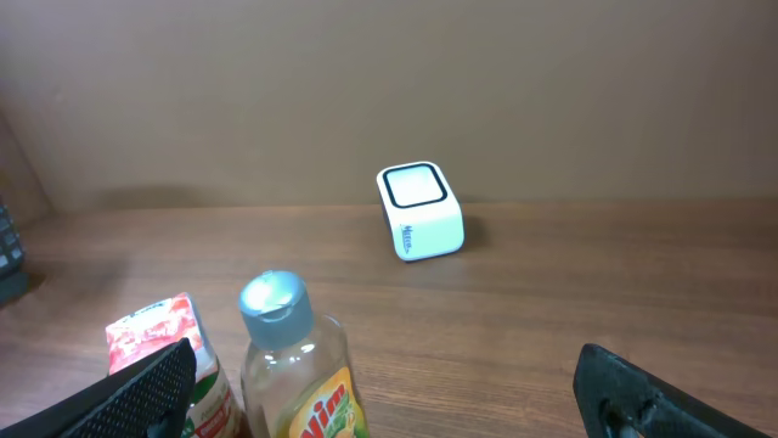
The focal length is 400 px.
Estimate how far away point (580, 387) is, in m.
0.093
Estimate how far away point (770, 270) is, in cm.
39.0
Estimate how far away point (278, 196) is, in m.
0.731
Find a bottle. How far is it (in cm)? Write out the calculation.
Pixel: (300, 396)
Endpoints: (242, 372), (347, 347)
Span in pixels = sqrt((347 - 242)**2 + (372 - 347)**2) = 108 px
True span ~ 5.3 cm
Distance = focal length * true span / span in pixels = 400 * 5.3 / 108 = 19.6 cm
